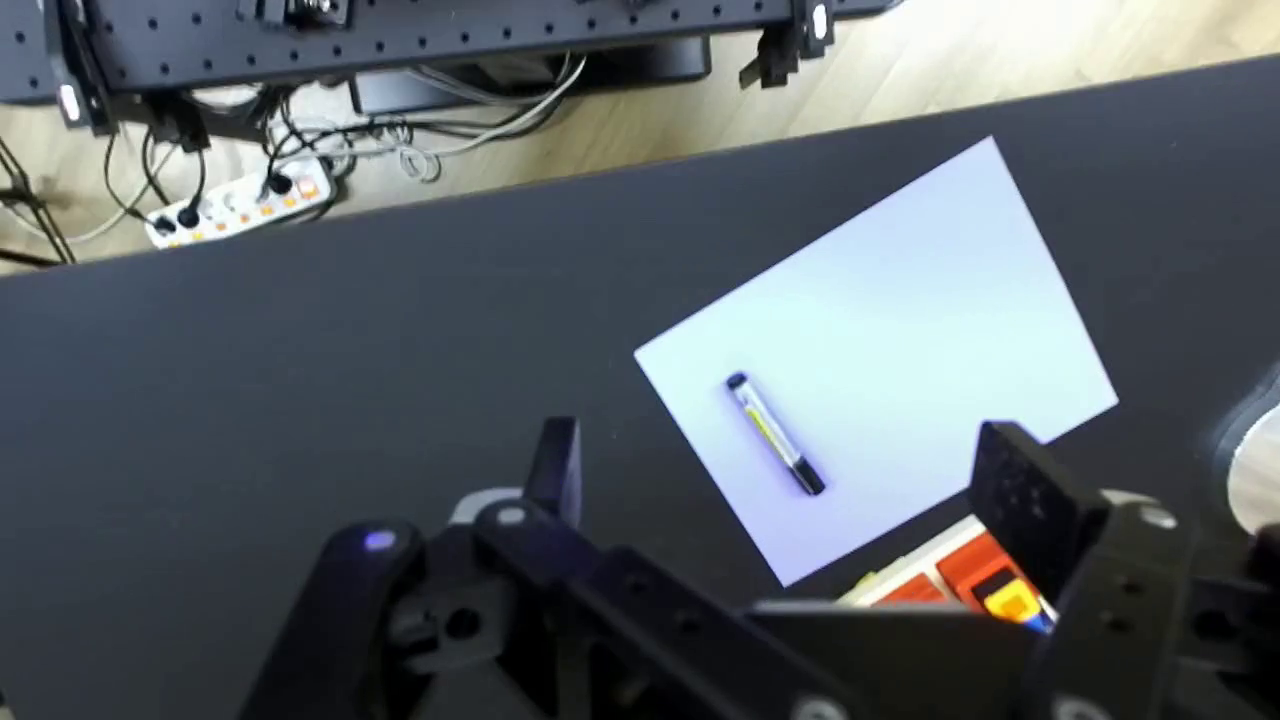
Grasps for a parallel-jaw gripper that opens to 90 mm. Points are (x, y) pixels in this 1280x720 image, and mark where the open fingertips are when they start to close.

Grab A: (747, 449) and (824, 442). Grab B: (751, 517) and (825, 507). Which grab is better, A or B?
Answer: A

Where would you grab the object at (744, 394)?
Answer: [[757, 445], [791, 421]]

